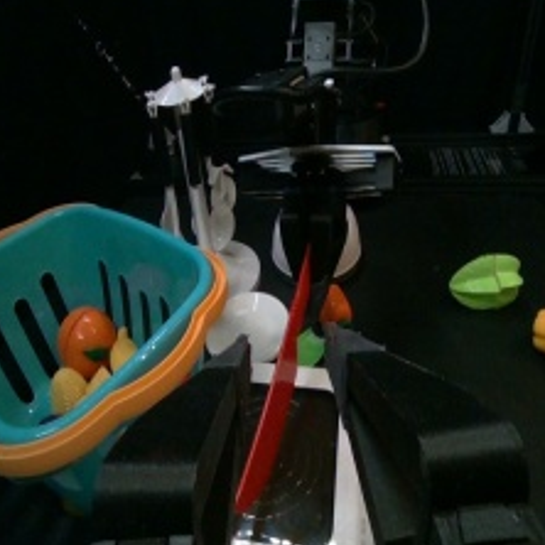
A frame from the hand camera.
<question>How far back from the lens is the spot at pixel 160,526 (inches)? Answer in a sentence.</question>
<answer>The spot at pixel 160,526 has a depth from the camera of 2.7 inches.</answer>
<question>which is nearer, the spot at pixel 82,362 or the spot at pixel 173,492
Answer in a sentence.</question>
<answer>Between the spot at pixel 82,362 and the spot at pixel 173,492, the one closer to the camera is the spot at pixel 173,492.</answer>
<question>Not the pixel distance, the real one: how far is the spot at pixel 460,472 from the spot at pixel 173,487 (inches)? Answer in a sentence.</question>
<answer>The spot at pixel 460,472 and the spot at pixel 173,487 sit about 2.1 inches from each other.</answer>
<question>Tell me the distance from the viewpoint to the spot at pixel 173,487. In inches, please. Answer in a sentence.</question>
<answer>The distance from the camera to the spot at pixel 173,487 is 2.7 inches.</answer>
<question>Is the camera more than 6 inches away from the spot at pixel 460,472? (Y/N)</question>
<answer>N</answer>
